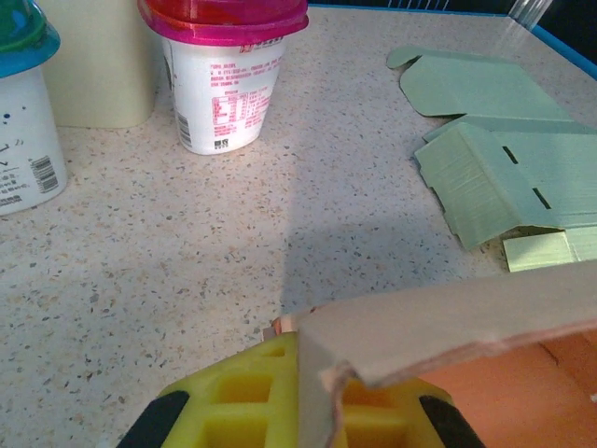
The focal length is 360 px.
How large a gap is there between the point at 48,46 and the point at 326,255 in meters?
0.18

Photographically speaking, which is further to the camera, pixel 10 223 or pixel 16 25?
pixel 10 223

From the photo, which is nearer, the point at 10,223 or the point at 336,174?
the point at 10,223

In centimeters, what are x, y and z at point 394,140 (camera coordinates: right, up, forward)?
(8.5, 7.4, 32.4)

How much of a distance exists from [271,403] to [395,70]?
41.5 centimetres

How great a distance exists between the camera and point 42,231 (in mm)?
203

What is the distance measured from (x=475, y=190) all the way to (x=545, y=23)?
58.0 centimetres

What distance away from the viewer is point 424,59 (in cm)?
38.9

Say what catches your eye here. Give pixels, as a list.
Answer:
- box wall (448, 317)

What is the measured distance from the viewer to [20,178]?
7.44 inches

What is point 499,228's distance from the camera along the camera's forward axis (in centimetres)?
24.4

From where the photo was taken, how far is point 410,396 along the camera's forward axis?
6.2 centimetres

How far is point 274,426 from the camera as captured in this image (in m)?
0.06

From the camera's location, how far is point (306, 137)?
0.30m

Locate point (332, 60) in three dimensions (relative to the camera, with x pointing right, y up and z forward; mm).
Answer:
(37, 177, 392)

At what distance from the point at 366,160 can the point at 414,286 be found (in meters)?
0.12

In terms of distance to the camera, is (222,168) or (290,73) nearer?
(222,168)

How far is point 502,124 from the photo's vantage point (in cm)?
34.5
